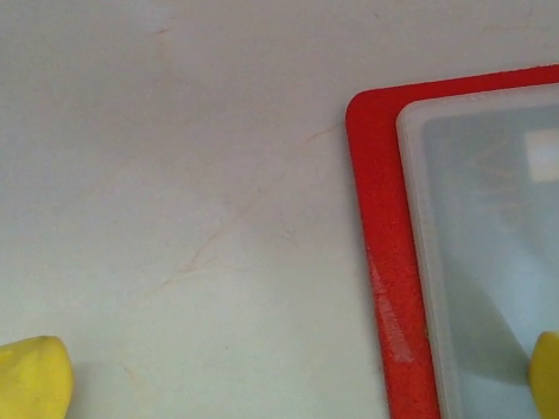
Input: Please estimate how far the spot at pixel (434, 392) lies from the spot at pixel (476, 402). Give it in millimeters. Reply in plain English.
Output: I get 10mm.
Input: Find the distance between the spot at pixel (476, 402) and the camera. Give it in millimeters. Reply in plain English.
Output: Close to 102mm.
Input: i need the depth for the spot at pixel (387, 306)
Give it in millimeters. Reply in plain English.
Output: Close to 103mm.
